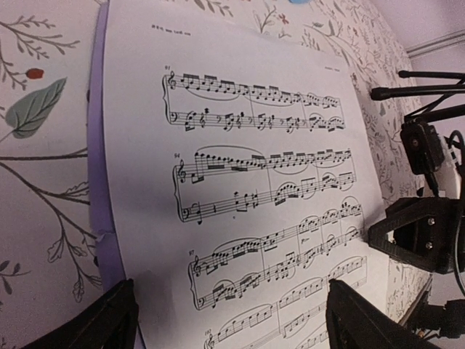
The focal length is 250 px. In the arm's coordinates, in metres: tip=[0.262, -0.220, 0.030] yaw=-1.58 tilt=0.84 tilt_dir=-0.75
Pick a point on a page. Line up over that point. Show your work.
Page: at (244, 188)
Spot straight below the gripper: (198, 280)
Gap right in the image: about 0.030 m
Gap up in the image: about 0.048 m
Image right, in the arm's axes = (cos(yaw), sin(yaw)) = (cos(-1.58), sin(-1.58)) = (-0.009, -1.000)
Image up, in the arm's axes = (-sin(yaw), cos(yaw)) = (1.000, -0.009)
Move = gap right * image right + gap up * image up = 0.030 * (-0.009, -1.000) + 0.048 * (1.000, -0.009) = (0.048, -0.030) m
Target = tip + move = (0.262, -0.220) + (0.048, -0.030) = (0.310, -0.250) m
Length of the move = sqrt(0.048^2 + (-0.030)^2) = 0.057 m
Lined up already (within 0.02 m)? 0.057 >= 0.02, so no
